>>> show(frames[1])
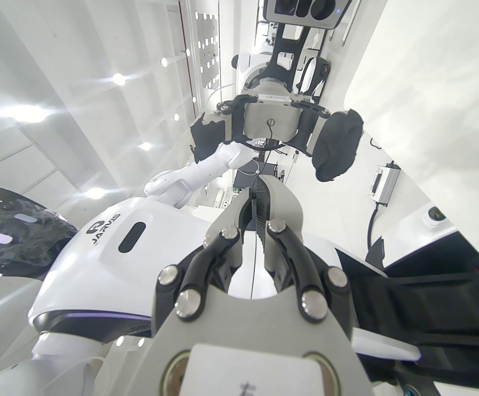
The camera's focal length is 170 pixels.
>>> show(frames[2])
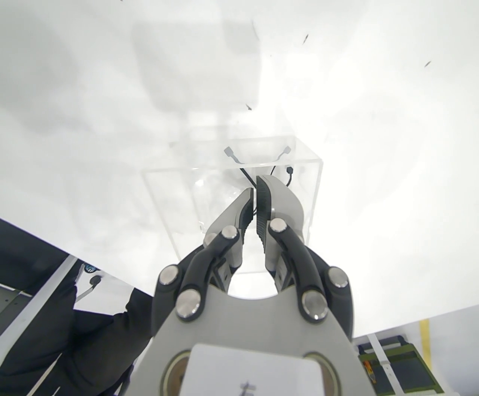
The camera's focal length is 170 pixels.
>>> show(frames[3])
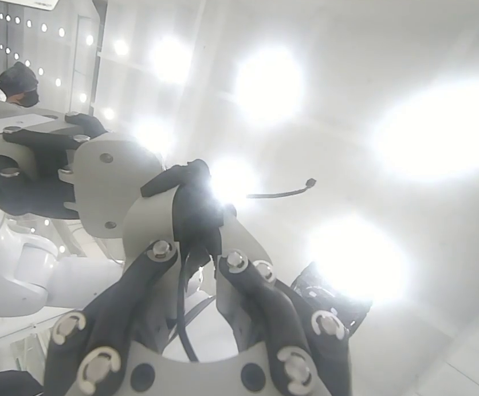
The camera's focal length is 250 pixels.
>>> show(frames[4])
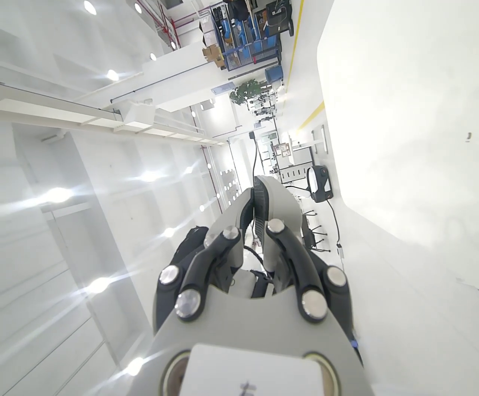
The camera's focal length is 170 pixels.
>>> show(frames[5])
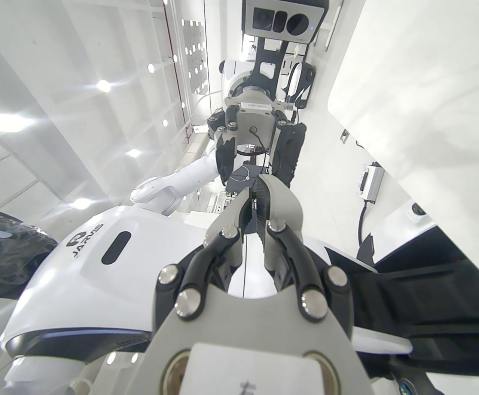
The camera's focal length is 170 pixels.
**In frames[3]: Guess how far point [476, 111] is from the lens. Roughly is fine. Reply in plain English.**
Point [476, 111] sits 336cm from the camera.

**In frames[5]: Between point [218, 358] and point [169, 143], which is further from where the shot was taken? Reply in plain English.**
Comparing point [218, 358] and point [169, 143], the more distant object is point [169, 143].

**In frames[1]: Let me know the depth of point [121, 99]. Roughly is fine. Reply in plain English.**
Point [121, 99] appears at a camera distance of 428cm.

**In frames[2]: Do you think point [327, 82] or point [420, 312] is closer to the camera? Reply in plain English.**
Of point [327, 82] and point [420, 312], the lower depth value goes to point [327, 82].

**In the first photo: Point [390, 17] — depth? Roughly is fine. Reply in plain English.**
The camera sees point [390, 17] at a depth of 41cm.

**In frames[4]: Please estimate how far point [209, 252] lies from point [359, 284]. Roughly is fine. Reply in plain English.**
The straight-line distance between point [209, 252] and point [359, 284] is 354cm.

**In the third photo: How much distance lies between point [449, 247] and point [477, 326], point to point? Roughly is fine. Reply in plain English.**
The estimated distance from point [477, 326] to point [449, 247] is 120cm.

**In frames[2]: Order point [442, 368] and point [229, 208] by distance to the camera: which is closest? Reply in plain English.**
For point [442, 368] versus point [229, 208], closer to the camera is point [229, 208].

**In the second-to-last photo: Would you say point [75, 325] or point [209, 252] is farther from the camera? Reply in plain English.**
Of point [75, 325] and point [209, 252], the camera is farther from point [75, 325].

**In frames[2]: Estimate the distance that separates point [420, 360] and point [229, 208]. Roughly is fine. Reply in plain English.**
The straight-line distance between point [420, 360] and point [229, 208] is 312cm.

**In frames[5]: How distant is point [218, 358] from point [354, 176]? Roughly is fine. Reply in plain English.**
The 3D distance between point [354, 176] and point [218, 358] comes to 165cm.

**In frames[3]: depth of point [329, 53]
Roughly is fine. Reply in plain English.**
The range from the camera to point [329, 53] is 392cm.

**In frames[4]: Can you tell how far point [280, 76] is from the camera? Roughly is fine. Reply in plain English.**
Relative to the camera, point [280, 76] sits at a depth of 468cm.

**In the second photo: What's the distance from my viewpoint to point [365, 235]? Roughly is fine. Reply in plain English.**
Point [365, 235] sits 18cm from the camera.

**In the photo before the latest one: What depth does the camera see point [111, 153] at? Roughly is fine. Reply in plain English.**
The photo places point [111, 153] at a depth of 433cm.

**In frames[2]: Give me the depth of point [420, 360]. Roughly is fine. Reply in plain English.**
Point [420, 360] lies at roughly 179cm from the camera.

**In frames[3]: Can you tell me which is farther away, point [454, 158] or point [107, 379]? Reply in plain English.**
In terms of distance to the camera, between point [454, 158] and point [107, 379] the larger belongs to point [454, 158].

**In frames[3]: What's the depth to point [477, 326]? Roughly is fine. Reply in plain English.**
Point [477, 326] appears at a camera distance of 411cm.

